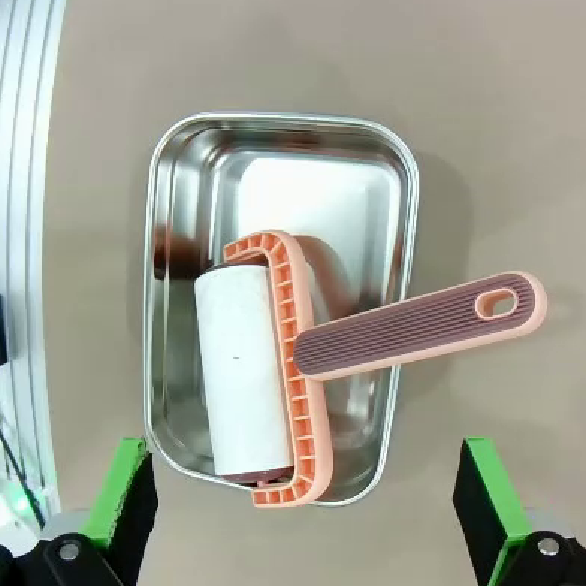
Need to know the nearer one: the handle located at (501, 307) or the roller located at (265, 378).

handle

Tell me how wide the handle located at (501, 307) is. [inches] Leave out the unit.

0.9

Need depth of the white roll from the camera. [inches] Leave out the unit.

10.0

